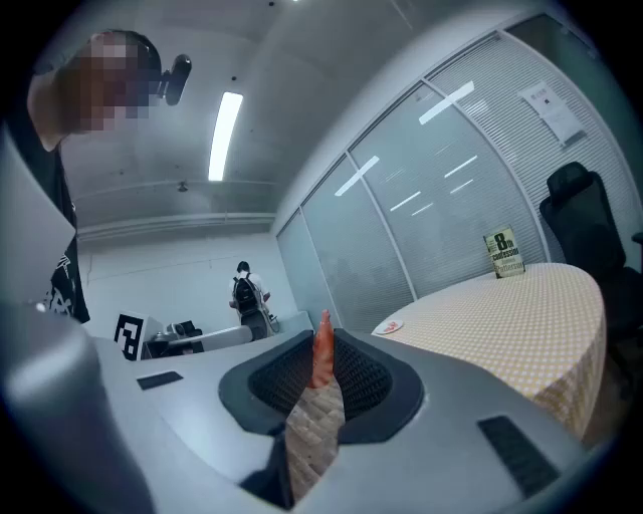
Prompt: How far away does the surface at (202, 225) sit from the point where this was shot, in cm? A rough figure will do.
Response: About 217 centimeters

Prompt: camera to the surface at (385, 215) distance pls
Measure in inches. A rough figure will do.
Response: About 53 inches

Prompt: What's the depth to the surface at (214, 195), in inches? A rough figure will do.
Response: About 94 inches

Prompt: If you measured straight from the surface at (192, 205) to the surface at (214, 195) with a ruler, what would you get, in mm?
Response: About 476 millimeters

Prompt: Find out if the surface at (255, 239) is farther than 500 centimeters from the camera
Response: No

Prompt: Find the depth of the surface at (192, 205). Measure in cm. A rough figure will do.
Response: About 227 centimeters

